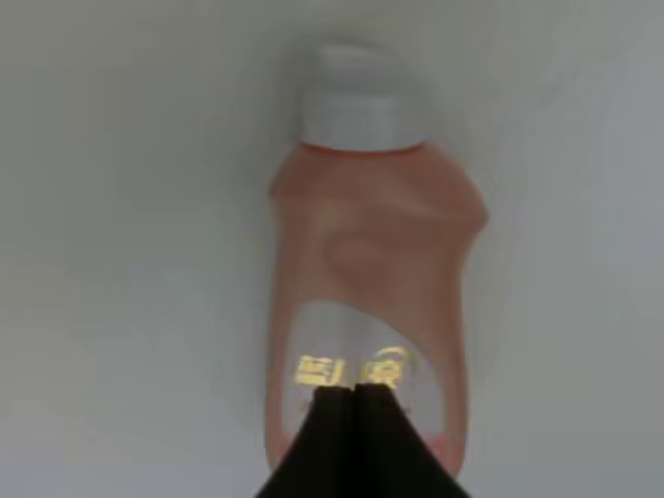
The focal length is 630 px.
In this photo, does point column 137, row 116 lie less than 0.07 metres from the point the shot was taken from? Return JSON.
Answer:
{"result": false}
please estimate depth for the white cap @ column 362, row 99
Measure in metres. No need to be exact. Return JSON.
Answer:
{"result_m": 0.15}
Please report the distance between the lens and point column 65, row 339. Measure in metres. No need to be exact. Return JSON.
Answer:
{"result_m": 0.17}
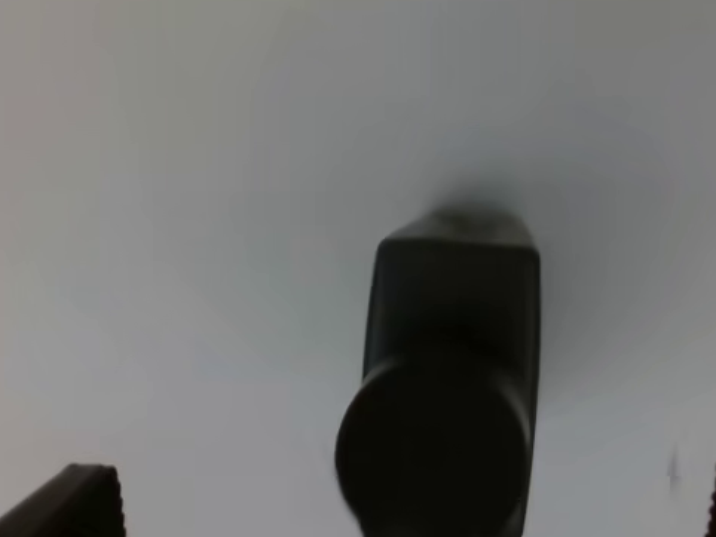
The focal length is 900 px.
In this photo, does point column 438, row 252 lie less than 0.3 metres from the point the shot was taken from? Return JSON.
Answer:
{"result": true}
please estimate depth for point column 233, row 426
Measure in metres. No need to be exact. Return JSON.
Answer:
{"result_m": 0.28}
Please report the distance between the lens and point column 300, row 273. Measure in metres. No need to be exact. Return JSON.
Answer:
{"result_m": 0.28}
